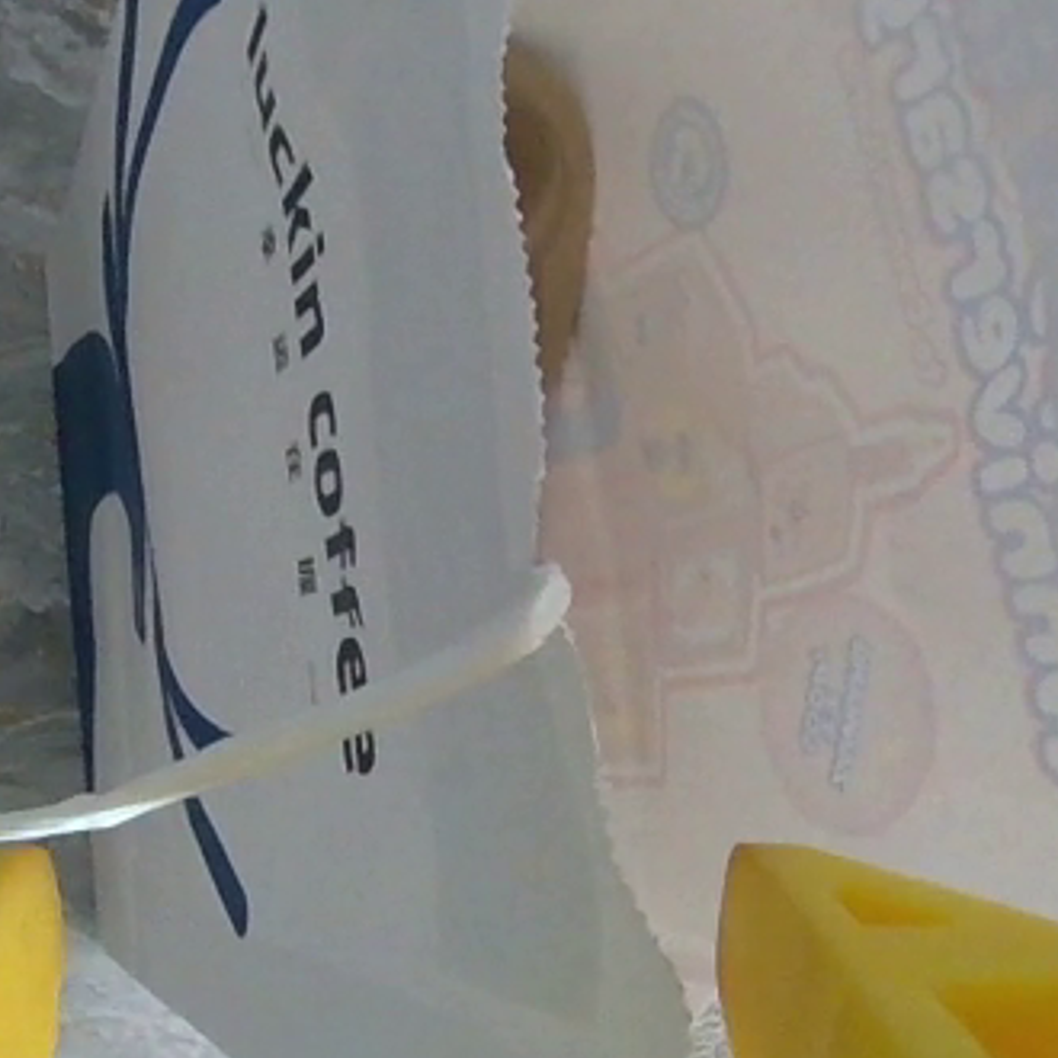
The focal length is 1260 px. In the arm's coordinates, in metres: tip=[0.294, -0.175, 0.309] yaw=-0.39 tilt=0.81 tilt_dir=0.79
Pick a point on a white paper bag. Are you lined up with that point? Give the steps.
White paper bag: at (957, 508)
Going straight down, the gripper lands at: (6, 845)
Offset right in the image ~ 0.129 m
Offset up in the image ~ 0.057 m
Image right, in the arm's axes = (cos(yaw), sin(yaw)) = (cos(-0.39), sin(-0.39)) = (0.925, -0.380)
Image up, in the arm's axes = (-sin(yaw), cos(yaw)) = (0.380, 0.925)
Move = offset right * image right + offset up * image up = 0.129 * (0.925, -0.380) + 0.057 * (0.380, 0.925) = (0.141, 0.004) m
New position = tip + move = (0.294, -0.175) + (0.141, 0.004) = (0.435, -0.171) m
Distance to move = sqrt(0.141**2 + 0.004**2) = 0.141 m
Lined up (within 0.02 m)? 0.141 >= 0.02, so no
